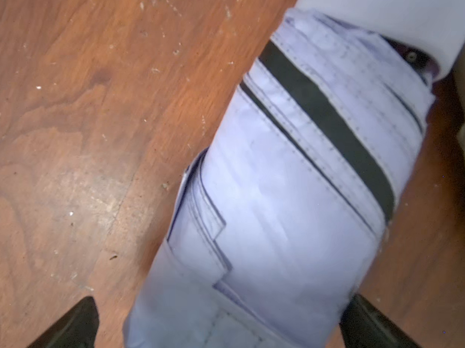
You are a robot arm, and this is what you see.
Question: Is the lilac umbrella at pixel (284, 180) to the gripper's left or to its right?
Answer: right

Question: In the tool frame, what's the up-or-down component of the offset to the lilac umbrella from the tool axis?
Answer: 5.2 cm up

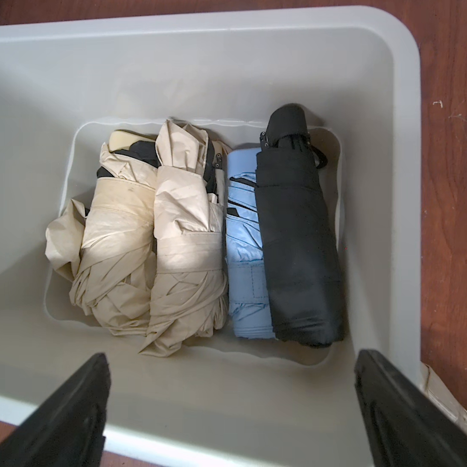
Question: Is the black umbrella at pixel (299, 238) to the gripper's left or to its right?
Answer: right

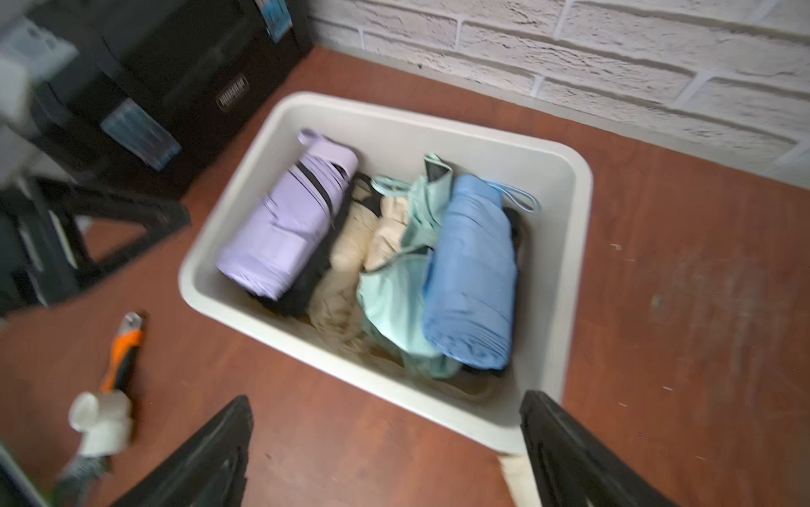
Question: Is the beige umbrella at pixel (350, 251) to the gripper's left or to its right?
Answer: left

